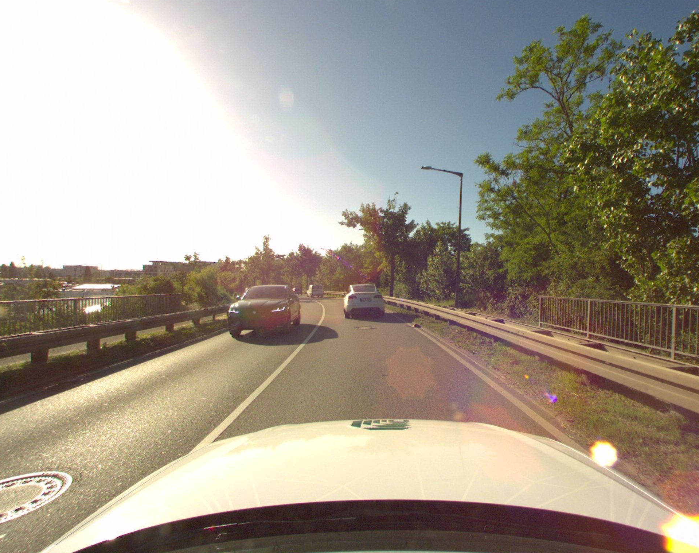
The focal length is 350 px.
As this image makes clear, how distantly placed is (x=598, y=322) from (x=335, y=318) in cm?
1089

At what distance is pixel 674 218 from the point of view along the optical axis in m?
6.43

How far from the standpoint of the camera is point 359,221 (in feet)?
90.5

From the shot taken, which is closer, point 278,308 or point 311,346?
point 311,346

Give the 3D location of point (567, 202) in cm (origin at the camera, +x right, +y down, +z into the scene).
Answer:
(868, -289, 1344)

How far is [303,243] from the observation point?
247 ft

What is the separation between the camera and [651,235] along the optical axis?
7.03m

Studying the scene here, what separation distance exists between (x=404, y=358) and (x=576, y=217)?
827 cm

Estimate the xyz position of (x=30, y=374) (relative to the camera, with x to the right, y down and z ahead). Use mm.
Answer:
(-5185, 1581, 6149)

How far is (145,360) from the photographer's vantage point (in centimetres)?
801

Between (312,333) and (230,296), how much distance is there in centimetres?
2525

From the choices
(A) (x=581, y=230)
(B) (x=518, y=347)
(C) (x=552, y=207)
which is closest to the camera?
(B) (x=518, y=347)

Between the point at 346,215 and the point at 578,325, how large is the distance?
63.0 ft

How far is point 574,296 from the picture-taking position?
950 cm

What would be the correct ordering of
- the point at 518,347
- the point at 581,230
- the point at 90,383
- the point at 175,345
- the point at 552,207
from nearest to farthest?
the point at 90,383
the point at 518,347
the point at 175,345
the point at 581,230
the point at 552,207

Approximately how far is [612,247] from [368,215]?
21537 millimetres

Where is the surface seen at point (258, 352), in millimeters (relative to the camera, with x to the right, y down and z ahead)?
(-2143, 1816, 8638)

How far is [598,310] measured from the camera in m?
8.35

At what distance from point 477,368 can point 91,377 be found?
6892 millimetres

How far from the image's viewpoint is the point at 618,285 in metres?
10.1

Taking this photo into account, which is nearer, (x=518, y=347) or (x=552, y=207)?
(x=518, y=347)

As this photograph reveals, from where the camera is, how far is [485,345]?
24.9 feet

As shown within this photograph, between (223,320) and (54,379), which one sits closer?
(54,379)
